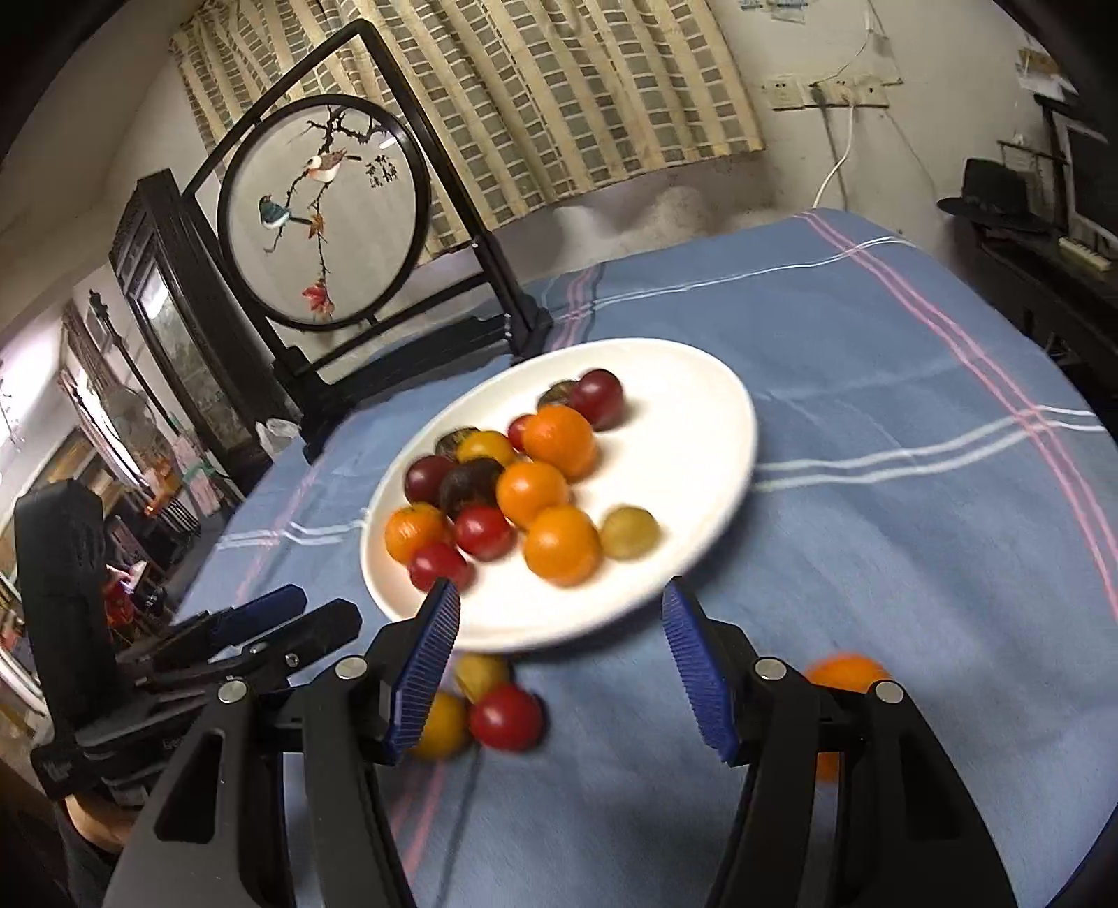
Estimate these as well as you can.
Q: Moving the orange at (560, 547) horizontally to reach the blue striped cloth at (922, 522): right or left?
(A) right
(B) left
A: (A)
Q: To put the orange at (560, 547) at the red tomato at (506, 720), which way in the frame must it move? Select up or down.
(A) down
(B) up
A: (A)
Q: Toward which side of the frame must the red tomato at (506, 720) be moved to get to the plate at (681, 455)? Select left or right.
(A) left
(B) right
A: (B)
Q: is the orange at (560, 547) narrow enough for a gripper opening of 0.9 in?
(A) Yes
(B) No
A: (B)
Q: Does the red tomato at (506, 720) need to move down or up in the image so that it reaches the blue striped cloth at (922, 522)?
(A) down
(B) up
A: (B)
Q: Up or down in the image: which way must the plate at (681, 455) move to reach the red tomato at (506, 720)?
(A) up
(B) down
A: (B)
